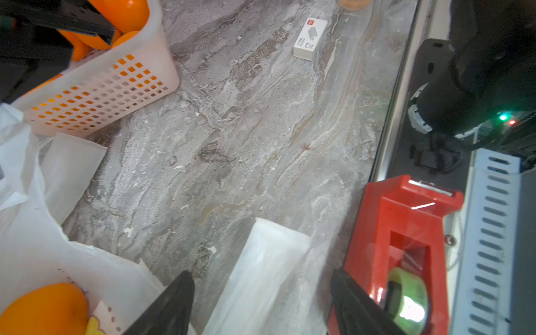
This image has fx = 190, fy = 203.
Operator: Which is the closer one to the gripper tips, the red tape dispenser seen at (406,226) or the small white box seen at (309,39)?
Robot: the red tape dispenser
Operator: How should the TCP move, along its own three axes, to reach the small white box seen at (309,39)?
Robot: right by 0.068 m; up by 0.126 m; forward by 0.262 m
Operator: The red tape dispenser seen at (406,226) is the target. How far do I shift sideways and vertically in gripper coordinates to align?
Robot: right by 0.122 m; down by 0.023 m
